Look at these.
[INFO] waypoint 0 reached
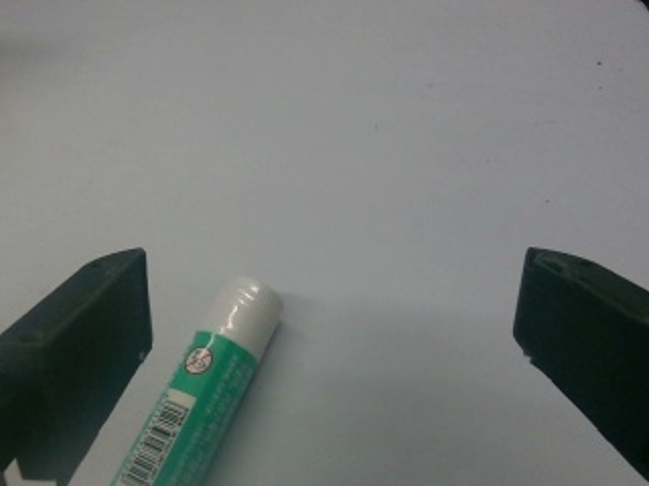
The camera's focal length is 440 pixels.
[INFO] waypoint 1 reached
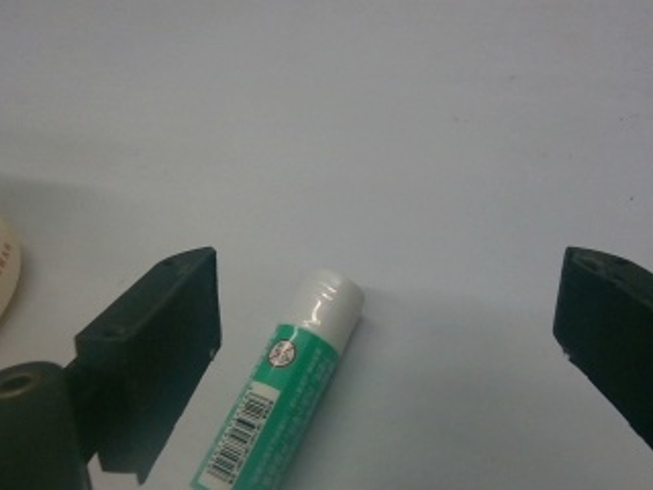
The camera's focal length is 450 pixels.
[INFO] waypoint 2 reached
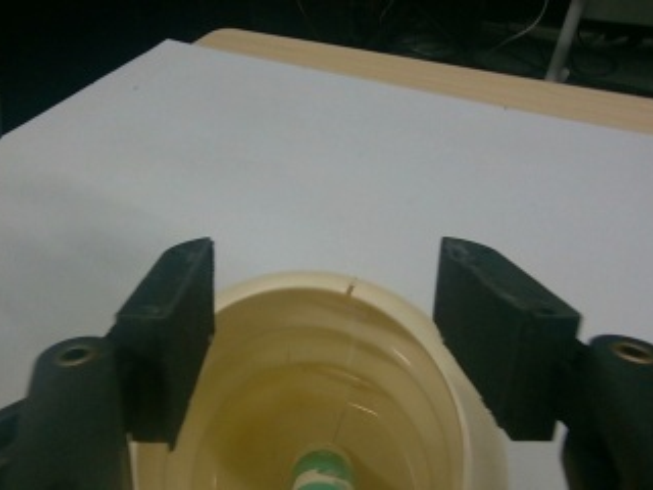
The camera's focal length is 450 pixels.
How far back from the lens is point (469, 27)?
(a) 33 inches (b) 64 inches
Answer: b
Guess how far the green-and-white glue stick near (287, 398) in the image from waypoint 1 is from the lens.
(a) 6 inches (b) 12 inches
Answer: a
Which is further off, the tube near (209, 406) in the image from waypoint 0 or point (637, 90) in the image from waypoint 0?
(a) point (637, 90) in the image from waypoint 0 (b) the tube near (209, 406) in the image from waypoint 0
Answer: a
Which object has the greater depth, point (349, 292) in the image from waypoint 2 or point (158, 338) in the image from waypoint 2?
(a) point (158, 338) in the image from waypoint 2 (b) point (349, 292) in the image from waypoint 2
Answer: b
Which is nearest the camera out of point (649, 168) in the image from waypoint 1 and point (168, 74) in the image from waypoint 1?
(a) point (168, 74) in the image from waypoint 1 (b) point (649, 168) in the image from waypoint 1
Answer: b
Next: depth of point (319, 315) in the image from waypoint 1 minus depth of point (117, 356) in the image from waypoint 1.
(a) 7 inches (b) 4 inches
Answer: b
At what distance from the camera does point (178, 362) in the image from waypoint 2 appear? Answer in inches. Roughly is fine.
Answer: 3 inches
